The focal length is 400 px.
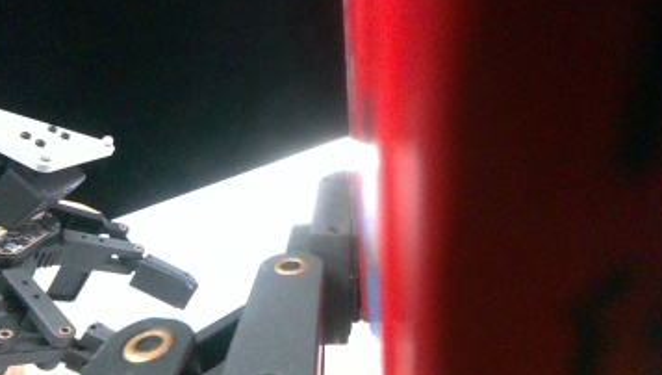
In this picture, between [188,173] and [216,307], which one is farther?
[188,173]

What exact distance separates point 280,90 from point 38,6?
2.078ft

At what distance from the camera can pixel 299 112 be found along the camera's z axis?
1344 millimetres

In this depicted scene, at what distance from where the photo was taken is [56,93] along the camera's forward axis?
0.936 meters

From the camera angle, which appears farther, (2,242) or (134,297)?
(134,297)

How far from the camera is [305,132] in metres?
1.384

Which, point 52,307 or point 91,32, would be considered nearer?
point 52,307

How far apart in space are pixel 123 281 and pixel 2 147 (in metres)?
0.164

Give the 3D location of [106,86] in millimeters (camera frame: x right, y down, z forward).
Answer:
(-551, -249, 990)

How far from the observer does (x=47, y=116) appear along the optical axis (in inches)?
37.09

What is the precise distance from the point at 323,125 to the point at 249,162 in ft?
0.986

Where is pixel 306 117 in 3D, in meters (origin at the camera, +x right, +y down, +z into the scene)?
(-0.081, -0.237, 1.367)

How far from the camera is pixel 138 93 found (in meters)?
1.036

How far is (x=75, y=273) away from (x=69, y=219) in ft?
0.117

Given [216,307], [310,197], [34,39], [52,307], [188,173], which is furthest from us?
[188,173]

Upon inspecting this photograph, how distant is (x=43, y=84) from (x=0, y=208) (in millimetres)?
910

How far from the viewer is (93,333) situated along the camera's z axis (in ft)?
0.618

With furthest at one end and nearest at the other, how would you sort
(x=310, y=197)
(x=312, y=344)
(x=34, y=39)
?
1. (x=34, y=39)
2. (x=310, y=197)
3. (x=312, y=344)

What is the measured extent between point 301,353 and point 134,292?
28.9 centimetres

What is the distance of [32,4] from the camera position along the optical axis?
86.2cm

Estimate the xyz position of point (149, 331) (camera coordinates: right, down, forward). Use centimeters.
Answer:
(-2.9, 2.3, 6.5)

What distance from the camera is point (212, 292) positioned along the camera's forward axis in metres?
0.295

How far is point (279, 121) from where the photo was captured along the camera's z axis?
1311 millimetres
